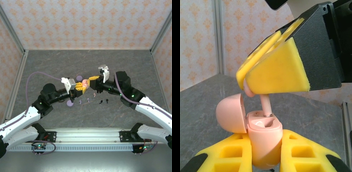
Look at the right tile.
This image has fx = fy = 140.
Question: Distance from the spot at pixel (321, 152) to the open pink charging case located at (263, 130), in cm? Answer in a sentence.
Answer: The distance from the open pink charging case located at (263, 130) to the spot at pixel (321, 152) is 2.9 centimeters.

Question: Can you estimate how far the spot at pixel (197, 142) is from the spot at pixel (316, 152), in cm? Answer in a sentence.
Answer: The straight-line distance between the spot at pixel (316, 152) and the spot at pixel (197, 142) is 44.0 centimeters.

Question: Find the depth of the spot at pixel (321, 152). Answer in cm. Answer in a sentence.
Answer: Seen from the camera, the spot at pixel (321, 152) lies at a depth of 6.2 centimeters.

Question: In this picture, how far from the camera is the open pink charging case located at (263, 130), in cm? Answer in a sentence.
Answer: The open pink charging case located at (263, 130) sits 7.3 centimeters from the camera.

